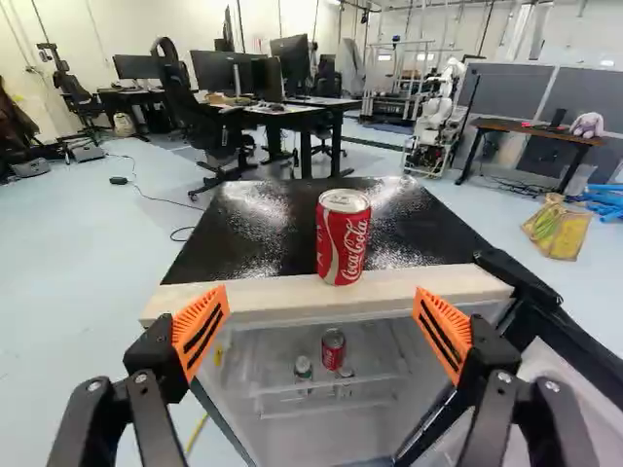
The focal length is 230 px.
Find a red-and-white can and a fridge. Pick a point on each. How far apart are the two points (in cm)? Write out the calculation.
Red-and-white can: at (343, 209), depth: about 23.3 cm
Fridge: at (284, 418), depth: about 65.7 cm
Difference in the image plane: about 54.7 cm
Depth difference = 65.7 - 23.3 = 42.4 cm
Distance = sqrt(difference in the image plane^2 + depth difference^2) = sqrt(54.7^2 + 42.4^2) = 69.2 cm
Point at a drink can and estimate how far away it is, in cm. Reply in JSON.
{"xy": [334, 340], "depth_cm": 55.4}
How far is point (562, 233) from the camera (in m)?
1.547
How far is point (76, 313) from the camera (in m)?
1.147
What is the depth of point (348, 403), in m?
0.668
